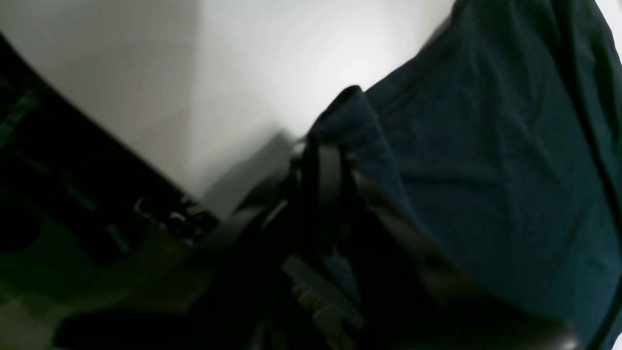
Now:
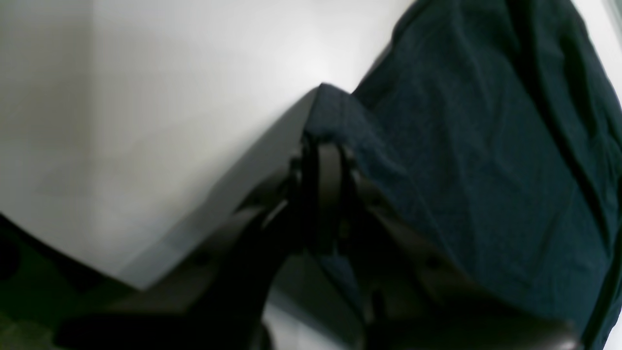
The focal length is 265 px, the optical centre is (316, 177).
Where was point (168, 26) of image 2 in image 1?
out of view
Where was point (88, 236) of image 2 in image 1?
[181, 157]
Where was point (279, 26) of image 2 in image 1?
out of view
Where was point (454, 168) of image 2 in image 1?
[493, 145]
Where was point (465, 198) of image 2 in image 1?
[501, 174]
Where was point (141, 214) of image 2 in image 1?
[224, 145]
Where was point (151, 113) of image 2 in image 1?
[239, 59]
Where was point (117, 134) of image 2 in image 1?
[211, 72]
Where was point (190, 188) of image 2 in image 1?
[264, 129]
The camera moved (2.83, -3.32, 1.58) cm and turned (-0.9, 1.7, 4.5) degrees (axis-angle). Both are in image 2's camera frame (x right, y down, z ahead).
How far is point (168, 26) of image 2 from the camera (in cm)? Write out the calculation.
Same point in image 1: out of view, so can't triangulate
Depth by eye ~ 13.2 cm
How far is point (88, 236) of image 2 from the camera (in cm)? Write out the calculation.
Same point in image 1: (181, 157)
Lens distortion: small
Corrected for the turn = (181, 157) rotated by (0.9, -1.7, -4.5) degrees = (169, 164)
Shift in x = 169 - 88 = 81 px
Pixels from centre = 169 - 316 = -147 px
Depth = (focal length * move right - pixels from centre * move ahead) / shift = (265 * 2.83 - (-147) * 1.58) / 81 = (749.95 - (-232.26)) / 81 = 982.21 / 81 = 12.1 cm
